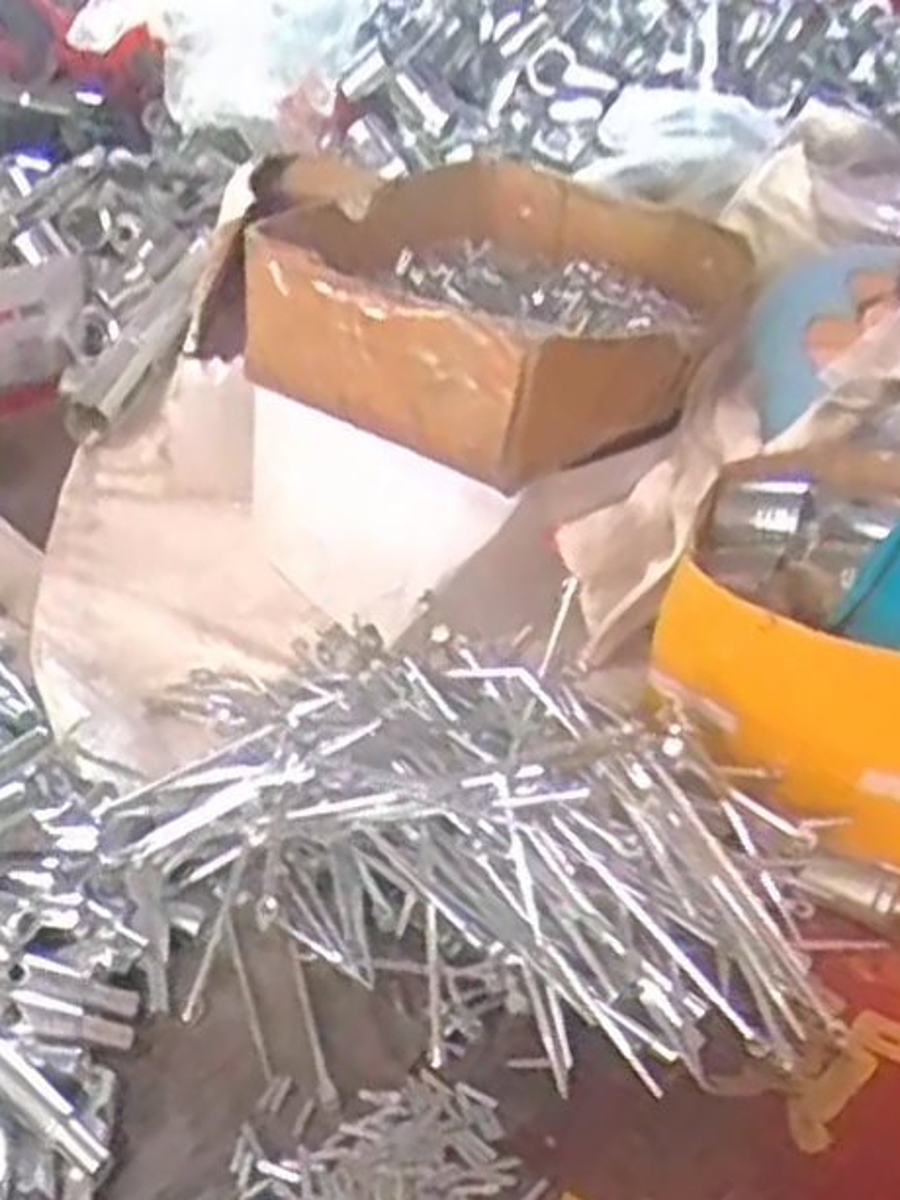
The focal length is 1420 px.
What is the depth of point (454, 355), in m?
0.562
